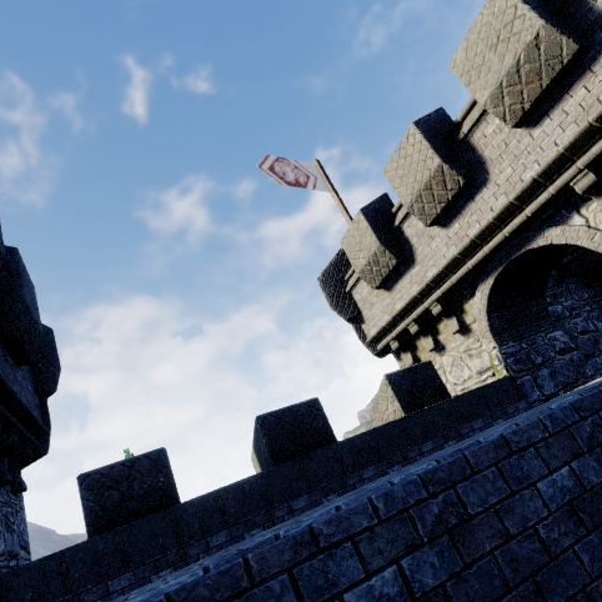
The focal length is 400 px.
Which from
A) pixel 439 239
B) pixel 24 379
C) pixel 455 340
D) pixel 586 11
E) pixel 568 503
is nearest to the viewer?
pixel 568 503

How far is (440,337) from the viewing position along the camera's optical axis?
10585mm

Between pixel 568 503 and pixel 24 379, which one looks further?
pixel 24 379

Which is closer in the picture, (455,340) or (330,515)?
(330,515)

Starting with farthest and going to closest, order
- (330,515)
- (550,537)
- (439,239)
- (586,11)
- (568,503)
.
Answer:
(439,239)
(586,11)
(568,503)
(550,537)
(330,515)

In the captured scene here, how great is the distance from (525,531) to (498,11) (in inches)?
304

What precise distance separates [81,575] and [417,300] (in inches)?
348

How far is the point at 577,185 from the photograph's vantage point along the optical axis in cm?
705

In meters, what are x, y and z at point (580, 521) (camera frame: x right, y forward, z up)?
(2.19, 3.19, -1.75)

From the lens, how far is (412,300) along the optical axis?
1052 cm

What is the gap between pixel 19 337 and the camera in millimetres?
6603

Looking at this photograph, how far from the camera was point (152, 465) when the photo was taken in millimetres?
6147

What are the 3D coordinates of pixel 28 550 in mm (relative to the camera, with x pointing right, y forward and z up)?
(-5069, 6776, -4626)

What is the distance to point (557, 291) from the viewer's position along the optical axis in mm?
13636

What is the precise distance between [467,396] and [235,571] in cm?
696

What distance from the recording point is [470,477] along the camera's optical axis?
309 cm

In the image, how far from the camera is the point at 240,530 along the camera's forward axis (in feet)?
18.1

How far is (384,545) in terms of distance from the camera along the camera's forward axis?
2.61 m

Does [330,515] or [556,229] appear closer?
[330,515]

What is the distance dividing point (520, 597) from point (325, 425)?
16.1 feet

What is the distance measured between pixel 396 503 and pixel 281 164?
12.6 m

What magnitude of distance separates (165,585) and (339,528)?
1.12 meters

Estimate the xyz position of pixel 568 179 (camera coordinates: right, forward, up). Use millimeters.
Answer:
(4396, 7091, 1978)
